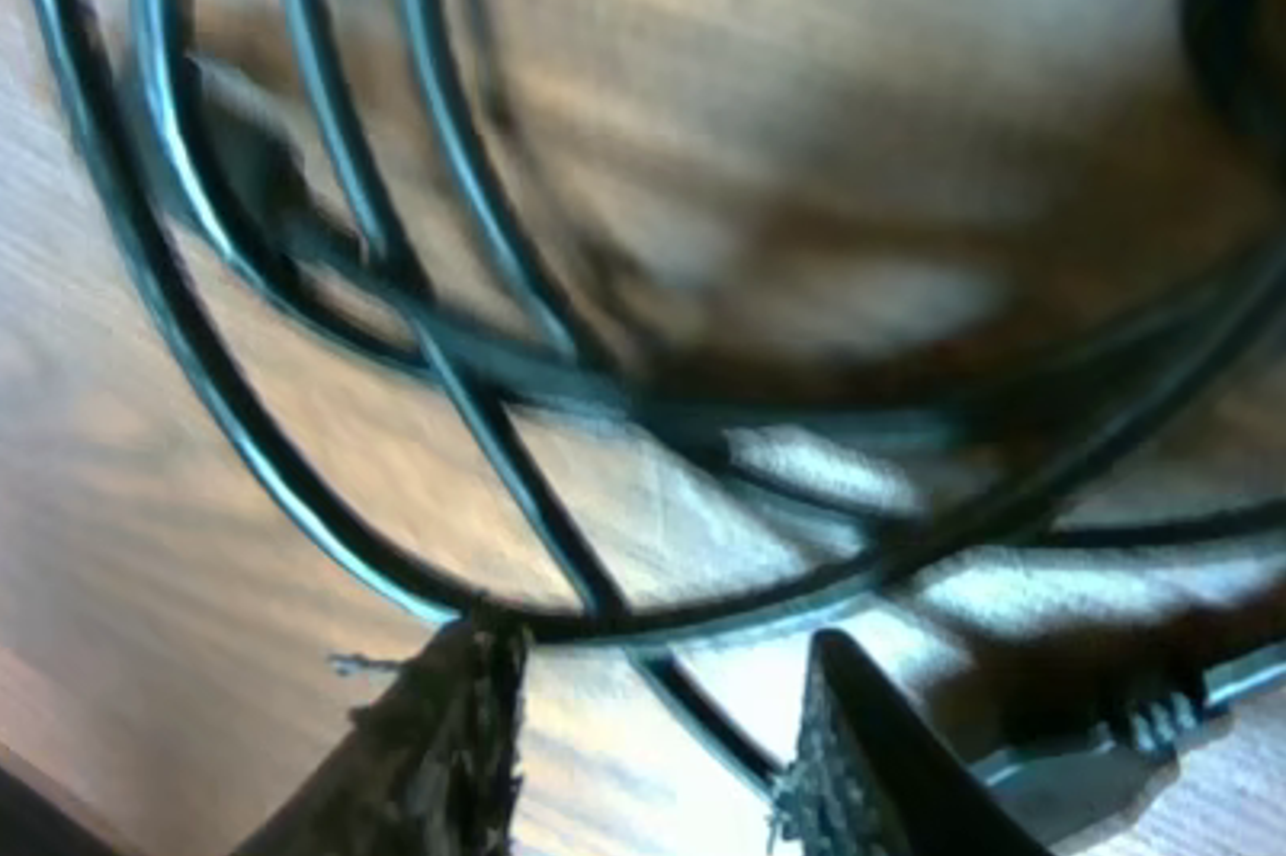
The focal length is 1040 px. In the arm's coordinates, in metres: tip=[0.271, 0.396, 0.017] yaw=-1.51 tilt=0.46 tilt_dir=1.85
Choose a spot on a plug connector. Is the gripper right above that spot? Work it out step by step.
Plug connector: pixel (1098, 777)
Spot straight below the gripper: (768, 511)
Error right in the image ≈ 0.038 m
Error up in the image ≈ -0.017 m
Image right, in the arm's axes = (cos(yaw), sin(yaw)) = (cos(-1.51), sin(-1.51)) = (0.061, -0.998)
Image up, in the arm's axes = (-sin(yaw), cos(yaw)) = (0.998, 0.061)
Move = error right * image right + error up * image up = 0.038 * (0.061, -0.998) + (-0.017) * (0.998, 0.061) = (-0.015, -0.039) m
New position = tip + move = (0.271, 0.396) + (-0.015, -0.039) = (0.256, 0.357) m
Length of the move = sqrt((-0.015)^2 + (-0.039)^2) = 0.042 m
Lined up (within 0.02 m)? 0.042 >= 0.02, so no
